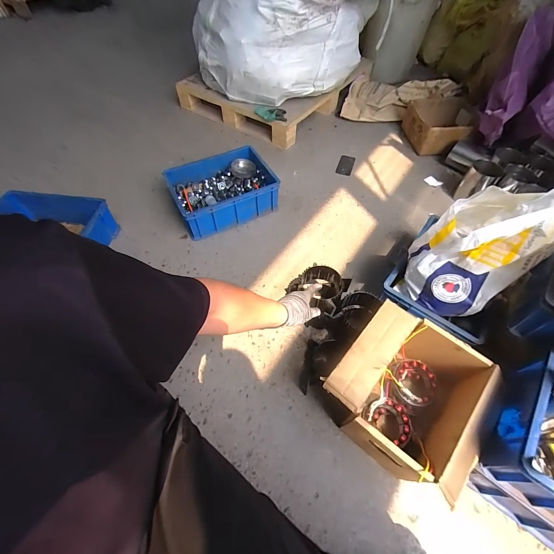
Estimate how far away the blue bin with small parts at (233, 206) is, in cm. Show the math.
Edges: (176, 208), (273, 173)
Actual size ≈ 42.9 cm
Apparent size = sqrt((273 - 176)^2 + (208 - 173)^2) = 103 px
Focal length ≈ 290 px
Depth = focal length * actual size / apparent size = 290 * 42.9 / 103 = 120.8 cm
